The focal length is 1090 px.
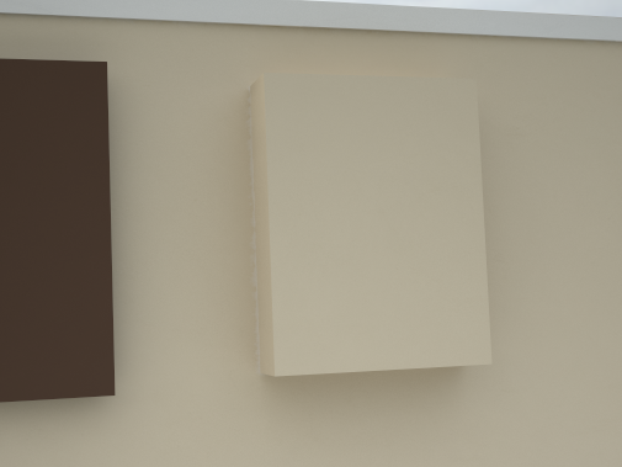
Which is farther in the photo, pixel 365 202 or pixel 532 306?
pixel 532 306

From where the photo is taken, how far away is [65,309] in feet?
15.4

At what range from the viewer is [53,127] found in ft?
15.6

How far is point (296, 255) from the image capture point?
4.88 metres

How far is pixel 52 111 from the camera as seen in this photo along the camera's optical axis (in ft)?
15.6

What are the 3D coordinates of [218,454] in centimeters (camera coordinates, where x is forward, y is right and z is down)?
(498, -42, 100)

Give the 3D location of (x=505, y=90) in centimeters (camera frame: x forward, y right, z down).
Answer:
(557, 100, -73)

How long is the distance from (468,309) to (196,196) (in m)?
1.37

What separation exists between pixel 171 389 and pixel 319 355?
0.69 meters

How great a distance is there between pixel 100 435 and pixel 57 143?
1.30 m

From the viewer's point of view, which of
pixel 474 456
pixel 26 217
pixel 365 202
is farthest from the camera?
pixel 474 456

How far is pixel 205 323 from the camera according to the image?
501cm

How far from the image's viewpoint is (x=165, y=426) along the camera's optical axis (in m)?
4.92

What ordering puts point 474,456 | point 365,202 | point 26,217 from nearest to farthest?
point 26,217 → point 365,202 → point 474,456

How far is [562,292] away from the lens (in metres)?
5.57

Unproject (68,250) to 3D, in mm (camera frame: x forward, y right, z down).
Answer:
(4732, -1052, 75)

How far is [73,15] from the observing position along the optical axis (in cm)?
494

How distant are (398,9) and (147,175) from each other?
1.52 metres

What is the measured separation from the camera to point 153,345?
16.2 feet

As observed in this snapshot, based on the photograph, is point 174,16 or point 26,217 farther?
point 174,16

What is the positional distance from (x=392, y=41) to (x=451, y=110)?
515mm

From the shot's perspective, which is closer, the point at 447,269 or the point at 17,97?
the point at 17,97

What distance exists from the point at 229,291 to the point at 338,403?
2.44ft
